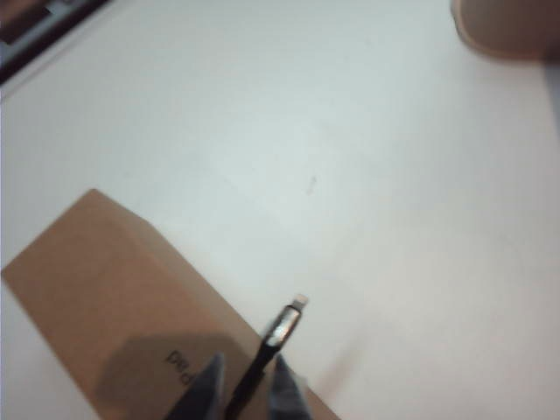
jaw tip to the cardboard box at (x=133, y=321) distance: 116 millimeters
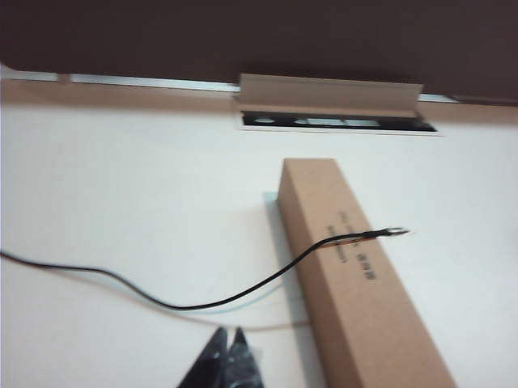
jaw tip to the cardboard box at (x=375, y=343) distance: 197 millimeters
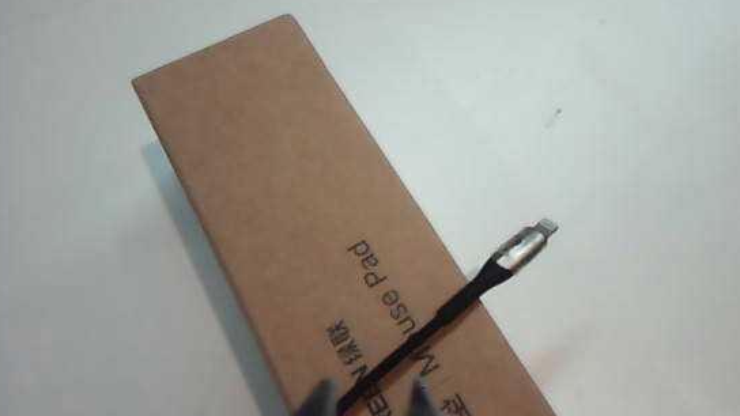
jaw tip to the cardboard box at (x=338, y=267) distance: 105 millimeters
